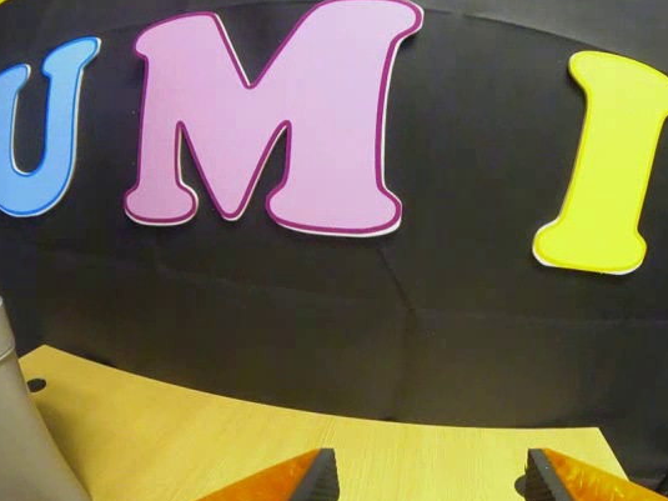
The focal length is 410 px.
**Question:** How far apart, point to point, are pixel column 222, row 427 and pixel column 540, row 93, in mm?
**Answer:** 643

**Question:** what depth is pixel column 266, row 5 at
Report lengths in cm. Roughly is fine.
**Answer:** 38

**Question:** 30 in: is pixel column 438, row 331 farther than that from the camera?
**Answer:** No

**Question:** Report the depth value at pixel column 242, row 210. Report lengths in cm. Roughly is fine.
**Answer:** 46

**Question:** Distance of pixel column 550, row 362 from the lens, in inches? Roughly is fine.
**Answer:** 18

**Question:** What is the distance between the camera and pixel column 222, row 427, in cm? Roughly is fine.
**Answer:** 52

